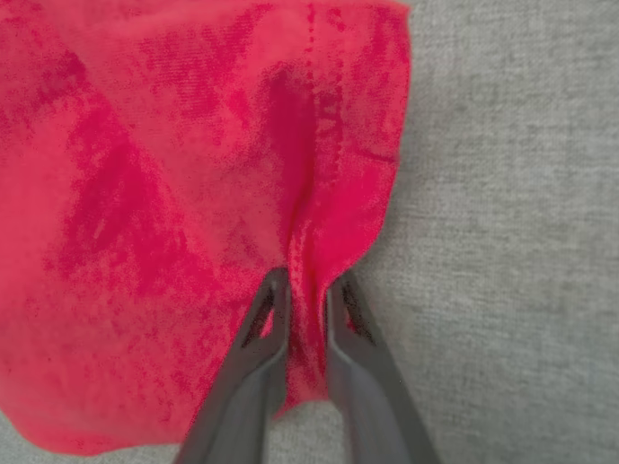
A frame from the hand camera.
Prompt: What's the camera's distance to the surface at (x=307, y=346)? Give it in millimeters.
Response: I'd say 96 millimeters.

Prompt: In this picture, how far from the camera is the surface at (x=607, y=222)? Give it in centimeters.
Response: About 8.3 centimeters from the camera.

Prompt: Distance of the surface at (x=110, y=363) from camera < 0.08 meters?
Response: No.

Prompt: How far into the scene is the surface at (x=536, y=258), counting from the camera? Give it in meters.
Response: Close to 0.088 meters.

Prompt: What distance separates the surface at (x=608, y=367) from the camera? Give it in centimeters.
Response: Maybe 7.9 centimeters.

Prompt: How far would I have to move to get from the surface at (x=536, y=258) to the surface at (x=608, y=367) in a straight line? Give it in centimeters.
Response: They're about 2.3 centimeters apart.

